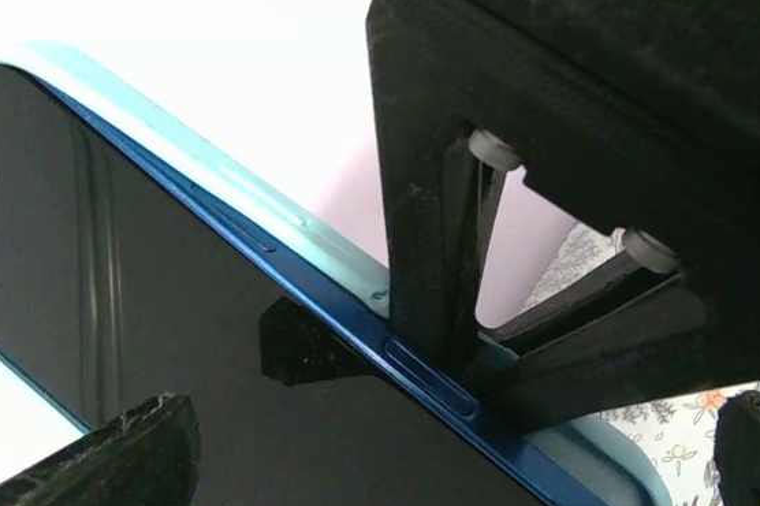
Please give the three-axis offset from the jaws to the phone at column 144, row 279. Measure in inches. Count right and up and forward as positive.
(-2.3, +0.5, +0.9)
